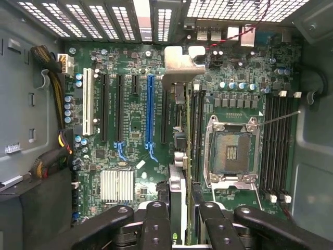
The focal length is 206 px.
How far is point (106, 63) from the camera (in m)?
0.272
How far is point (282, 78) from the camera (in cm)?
28.2
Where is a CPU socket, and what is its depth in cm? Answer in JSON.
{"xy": [228, 150], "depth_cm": 28.5}
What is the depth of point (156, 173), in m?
0.285
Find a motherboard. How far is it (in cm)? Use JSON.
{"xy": [130, 130], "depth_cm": 28.0}
